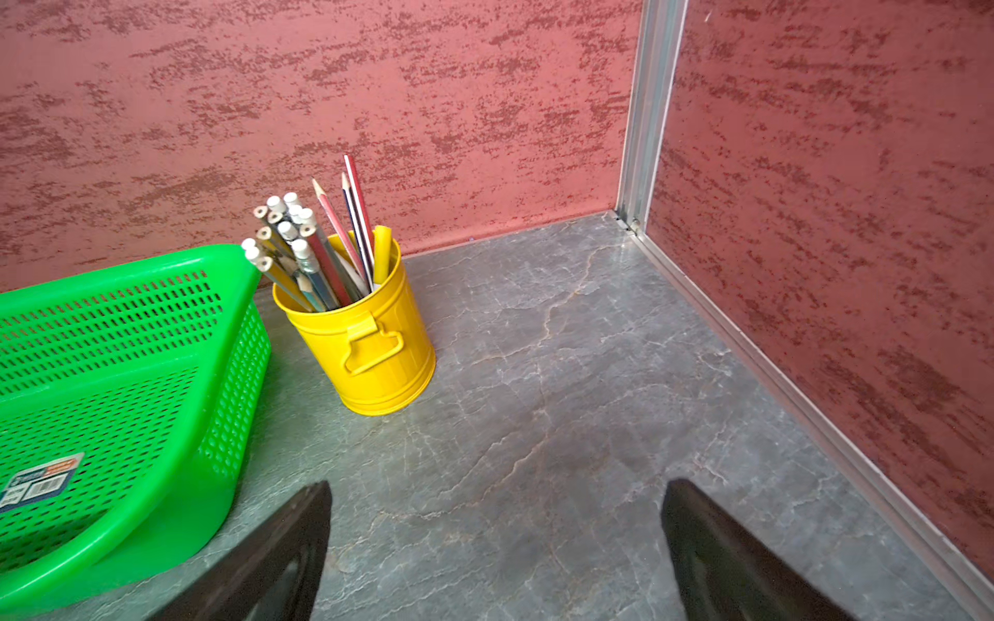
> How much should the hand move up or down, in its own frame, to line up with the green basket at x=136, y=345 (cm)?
10.4cm down
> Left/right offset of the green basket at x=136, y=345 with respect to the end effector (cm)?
36.0cm left
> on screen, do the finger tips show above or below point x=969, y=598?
above
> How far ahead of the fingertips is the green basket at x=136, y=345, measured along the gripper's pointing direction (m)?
0.231m
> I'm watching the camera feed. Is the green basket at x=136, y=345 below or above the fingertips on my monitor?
above
